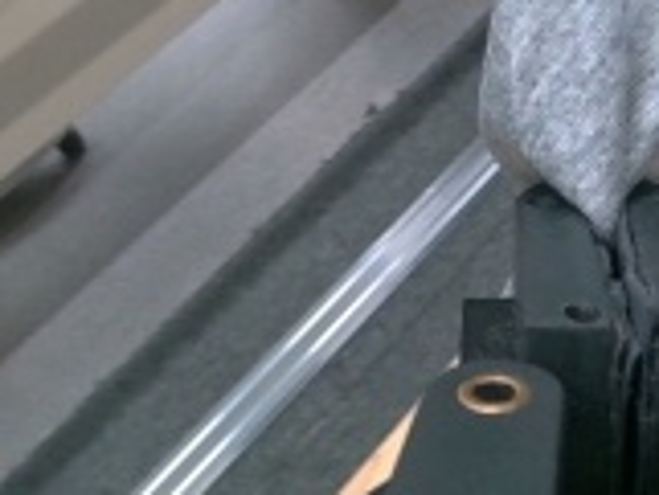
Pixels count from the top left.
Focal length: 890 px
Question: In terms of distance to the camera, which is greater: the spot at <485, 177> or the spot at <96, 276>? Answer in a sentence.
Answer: That would be the spot at <96, 276>.

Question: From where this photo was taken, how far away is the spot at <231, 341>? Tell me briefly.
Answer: Approximately 4.6 ft.

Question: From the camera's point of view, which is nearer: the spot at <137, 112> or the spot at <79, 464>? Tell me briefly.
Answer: The spot at <79, 464>, I think.

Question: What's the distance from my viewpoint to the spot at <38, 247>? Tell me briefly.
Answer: About 5.7 ft from the camera.

